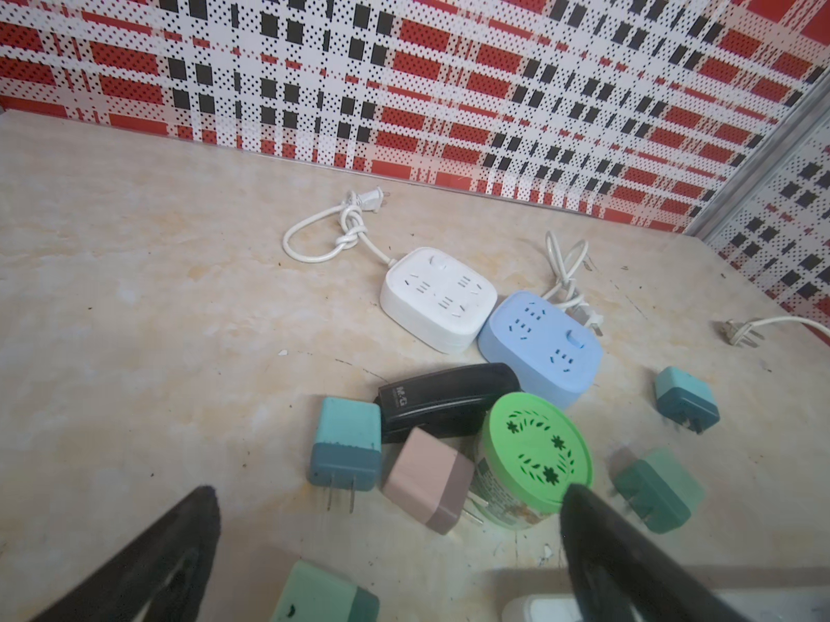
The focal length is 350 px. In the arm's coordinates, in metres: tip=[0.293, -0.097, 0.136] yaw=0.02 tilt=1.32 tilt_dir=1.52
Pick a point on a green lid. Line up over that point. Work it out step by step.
Green lid: at (539, 456)
Spot straight below the gripper: (334, 601)
Gap right in the picture ≈ 0.113 m
Gap up in the picture ≈ 0.064 m
Picture right, in the arm's axes = (cos(yaw), sin(yaw)) = (cos(0.02), sin(0.02)) = (1.000, 0.020)
Picture up, in the arm's axes = (-sin(yaw), cos(yaw)) = (-0.020, 1.000)
Move = gap right * picture right + gap up * picture up = 0.113 * (1.000, 0.020) + 0.064 * (-0.020, 1.000) = (0.112, 0.066) m
Goal = tip + move = (0.293, -0.097) + (0.112, 0.066) = (0.405, -0.031) m
Length of the move = sqrt(0.112^2 + 0.066^2) = 0.130 m
Lined up before the move (within 0.02 m)? 0.130 >= 0.02, so no
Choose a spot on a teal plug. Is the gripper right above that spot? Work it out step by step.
Teal plug: at (345, 463)
Spot straight below the gripper: (334, 601)
Gap right in the picture ≈ 0.000 m
Gap up in the picture ≈ 0.060 m
Picture right, in the arm's axes = (cos(yaw), sin(yaw)) = (cos(0.02), sin(0.02)) = (1.000, 0.020)
Picture up, in the arm's axes = (-sin(yaw), cos(yaw)) = (-0.020, 1.000)
Move = gap right * picture right + gap up * picture up = 0.000 * (1.000, 0.020) + 0.060 * (-0.020, 1.000) = (-0.001, 0.060) m
Goal = tip + move = (0.293, -0.097) + (-0.001, 0.060) = (0.292, -0.037) m
Length of the move = sqrt((-0.001)^2 + 0.060^2) = 0.060 m
Lined up (within 0.02 m)? 0.060 >= 0.02, so no
